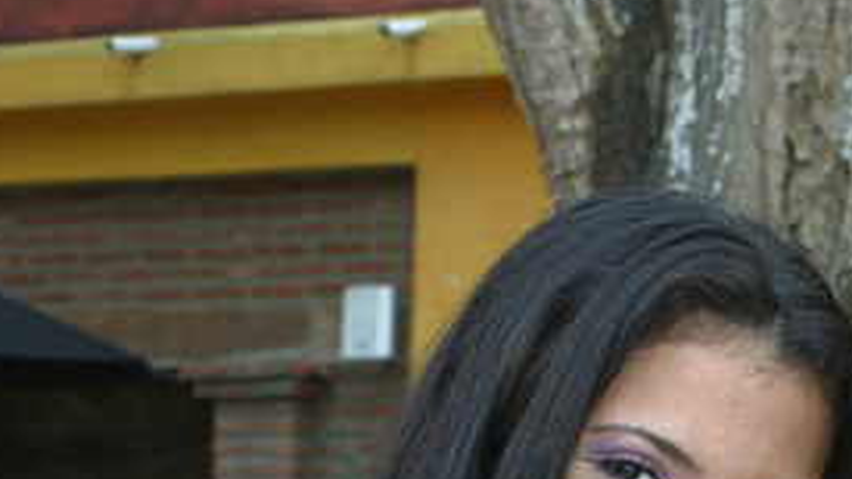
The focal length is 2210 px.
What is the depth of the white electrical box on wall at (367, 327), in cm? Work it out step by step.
Edge pixels: (367, 283), (367, 361)
Physical span ~ 27.9 cm
Span in pixels = 361 - 283 = 78 px
Depth = focal length * physical span / span in pixels = 2210 * 27.9 / 78 = 790.5 cm
